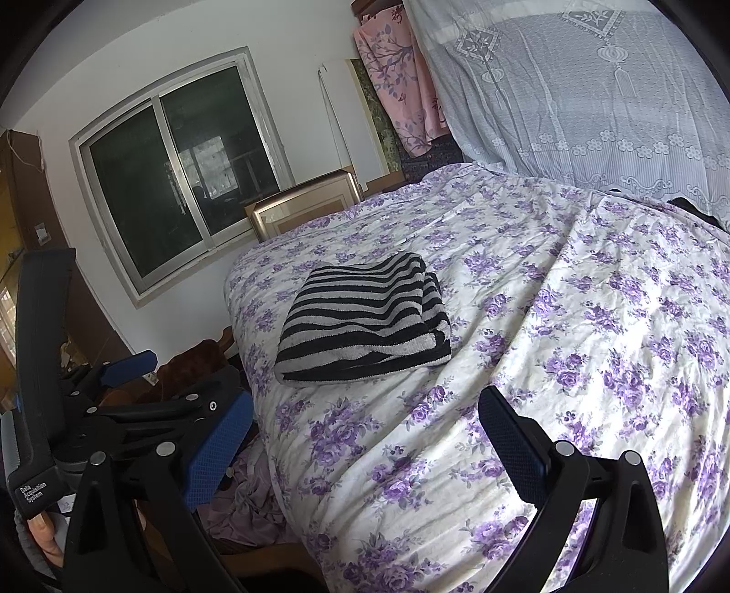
**Question:** Tell me the distance from the viewpoint to the surface at x=383, y=140.
**Answer:** 1.539 metres

**Question:** Point to the black-and-grey striped garment, then give the depth in m. If something is missing from the image, reply 'unknown'.
**Answer:** x=365, y=319, 0.316 metres

**Question:** Quick one: depth of the surface at x=389, y=394?
**Answer:** 0.273 metres

